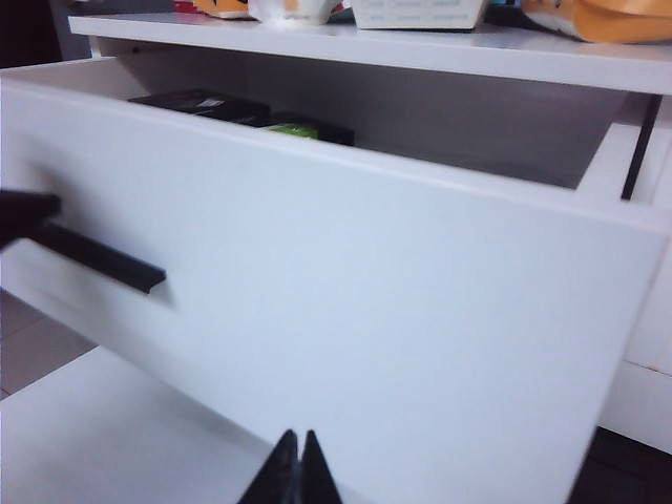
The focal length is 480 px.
the spot at (307, 210) camera range (m) = 0.20
the spot at (22, 88) distance to camera (m) = 0.29
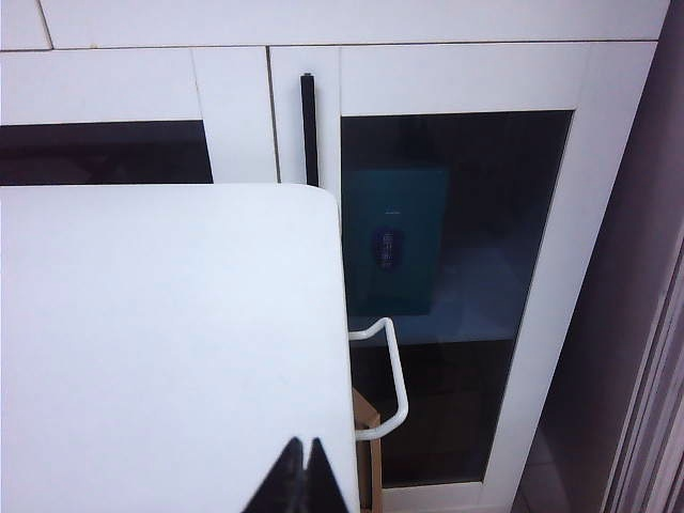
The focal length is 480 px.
the spot at (129, 298) camera range (m) = 0.32
the spot at (176, 404) distance to camera (m) = 0.25
